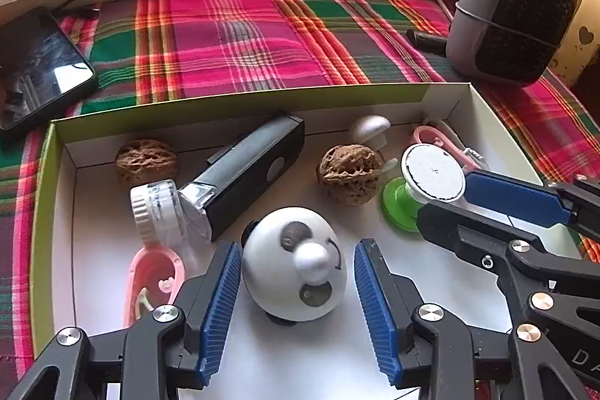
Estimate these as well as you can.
### Quick check: width of the walnut at (349, 170)? No need to be exact. Tell me briefly.
I'd estimate 1 inch.

### please estimate depth for the dark phone at (37, 72)
No need to be exact. Tell me briefly.
Approximately 7 inches.

### Between the box at (295, 397) and the walnut at (349, 170), which is nearer the lens? Tell me briefly.
The box is in front.

